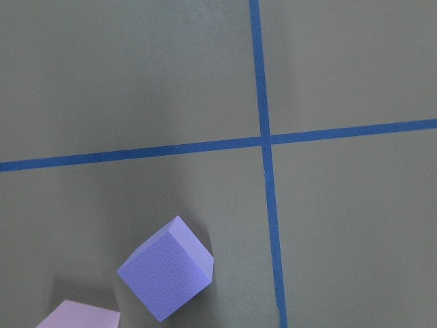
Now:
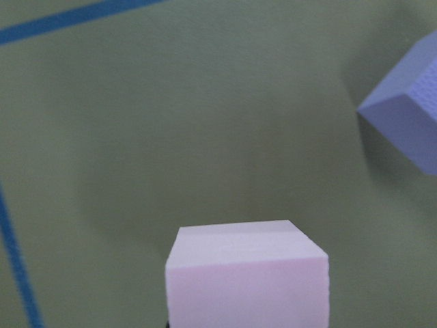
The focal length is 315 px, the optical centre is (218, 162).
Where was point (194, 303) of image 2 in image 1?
out of view
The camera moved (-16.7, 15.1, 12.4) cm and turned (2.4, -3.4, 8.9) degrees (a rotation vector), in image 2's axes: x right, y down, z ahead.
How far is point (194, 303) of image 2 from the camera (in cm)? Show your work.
Match in image 1: out of view, so can't triangulate
Depth ≈ 11.7 cm
